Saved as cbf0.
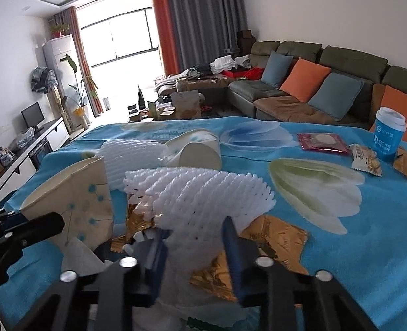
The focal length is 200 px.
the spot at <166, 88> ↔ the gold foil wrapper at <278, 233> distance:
225.0 centimeters.
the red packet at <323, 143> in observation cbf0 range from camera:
25.4 centimeters.
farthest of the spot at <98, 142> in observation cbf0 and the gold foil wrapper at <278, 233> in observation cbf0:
The spot at <98, 142> in observation cbf0.
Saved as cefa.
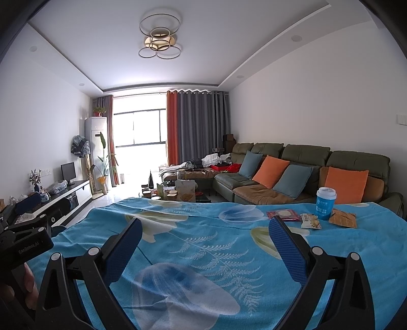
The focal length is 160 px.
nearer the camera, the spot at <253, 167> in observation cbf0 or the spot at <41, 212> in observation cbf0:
The spot at <41, 212> in observation cbf0.
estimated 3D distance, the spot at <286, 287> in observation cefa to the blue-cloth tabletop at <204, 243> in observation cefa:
15.8 centimeters.
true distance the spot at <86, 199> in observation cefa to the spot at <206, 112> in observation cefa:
313.8 centimeters.
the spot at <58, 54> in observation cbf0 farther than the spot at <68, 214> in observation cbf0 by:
204.4 centimeters.
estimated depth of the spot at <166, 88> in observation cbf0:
213.6 centimeters.
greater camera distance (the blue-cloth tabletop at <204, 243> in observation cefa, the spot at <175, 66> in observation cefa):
The spot at <175, 66> in observation cefa.
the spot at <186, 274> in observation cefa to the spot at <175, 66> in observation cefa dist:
291.9 centimeters.
